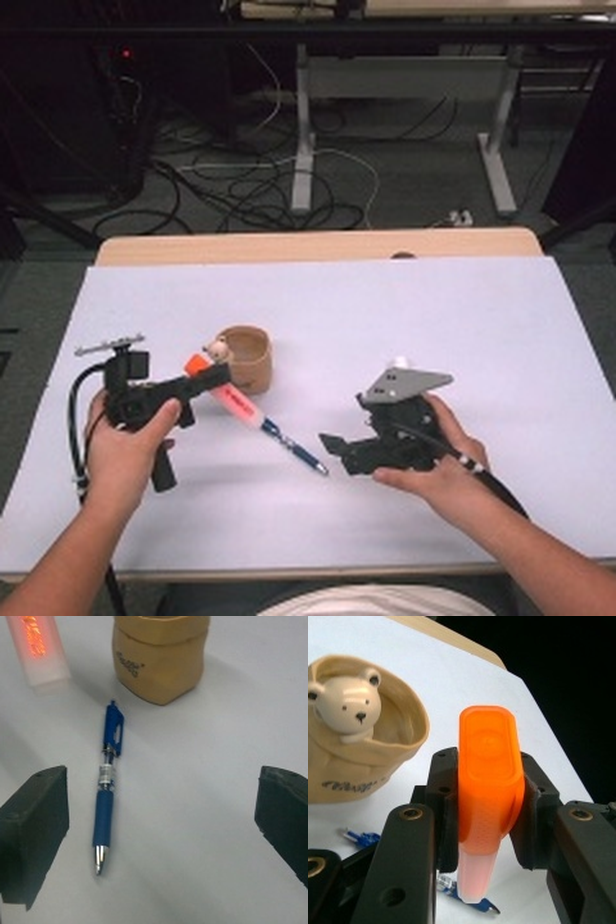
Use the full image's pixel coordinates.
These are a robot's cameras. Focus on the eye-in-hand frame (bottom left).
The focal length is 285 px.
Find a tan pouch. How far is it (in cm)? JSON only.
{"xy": [161, 652], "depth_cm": 20.8}
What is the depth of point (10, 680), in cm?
28.5
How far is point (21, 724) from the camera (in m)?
0.246
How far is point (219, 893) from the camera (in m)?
0.157
